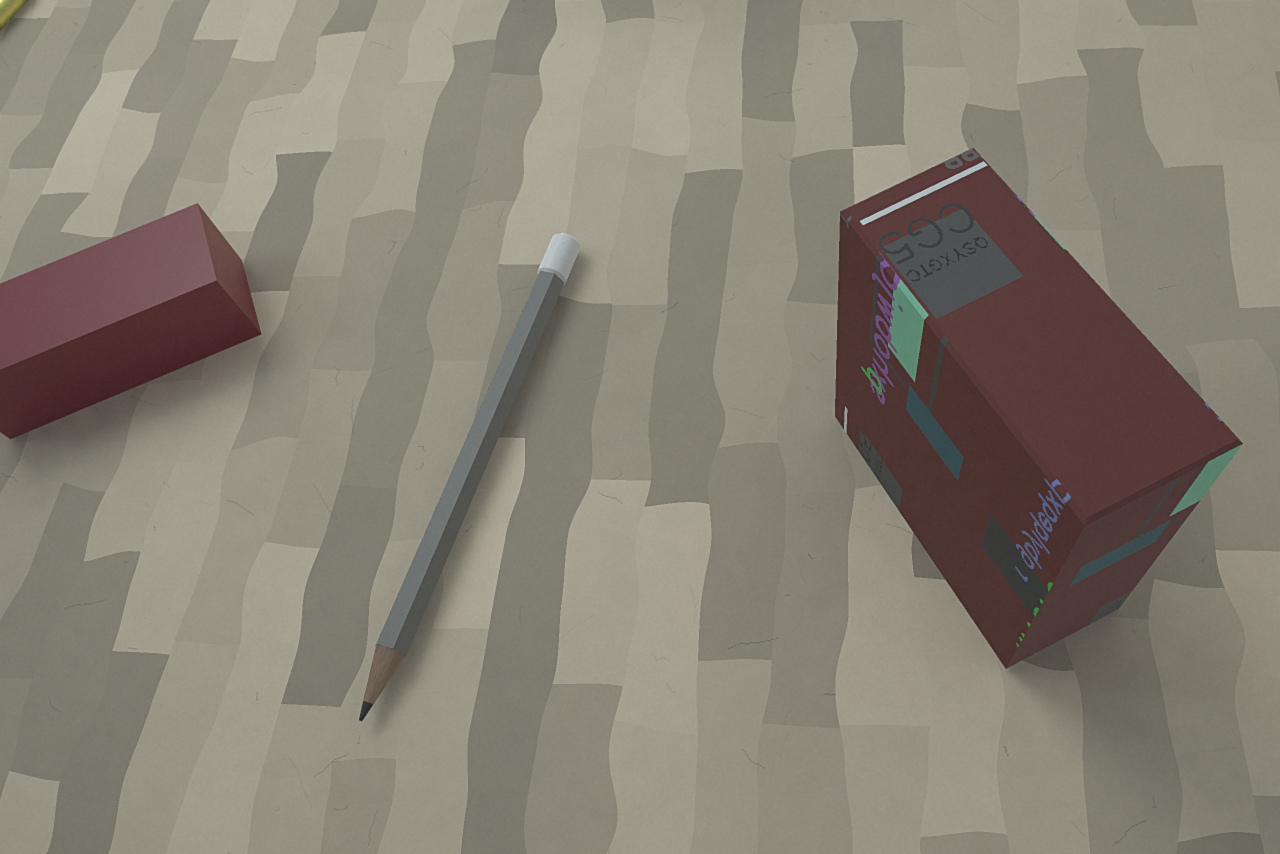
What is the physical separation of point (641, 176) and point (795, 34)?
0.071m

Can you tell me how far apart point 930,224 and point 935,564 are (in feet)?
0.284

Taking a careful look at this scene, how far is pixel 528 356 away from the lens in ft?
0.920

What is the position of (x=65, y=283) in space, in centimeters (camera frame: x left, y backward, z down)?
(15.8, -28.9, -3.9)

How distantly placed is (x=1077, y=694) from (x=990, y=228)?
0.104m

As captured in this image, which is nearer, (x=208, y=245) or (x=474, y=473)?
(x=474, y=473)

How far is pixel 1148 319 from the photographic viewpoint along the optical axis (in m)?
0.264

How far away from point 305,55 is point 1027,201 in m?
0.241

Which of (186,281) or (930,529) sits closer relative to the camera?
(930,529)

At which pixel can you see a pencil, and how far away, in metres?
[468,469], 0.264 metres

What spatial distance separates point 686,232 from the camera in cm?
29.9

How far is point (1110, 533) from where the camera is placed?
0.171 meters

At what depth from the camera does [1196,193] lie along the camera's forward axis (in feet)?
0.919

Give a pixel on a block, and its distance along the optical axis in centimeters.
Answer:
[118,317], 28.1 centimeters

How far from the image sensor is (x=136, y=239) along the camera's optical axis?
0.293 m

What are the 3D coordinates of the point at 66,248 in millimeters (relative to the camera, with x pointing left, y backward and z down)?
(181, -333, -56)

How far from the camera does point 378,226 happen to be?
0.318 m

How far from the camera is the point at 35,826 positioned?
24.4 cm

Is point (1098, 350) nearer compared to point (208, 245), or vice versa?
point (1098, 350)
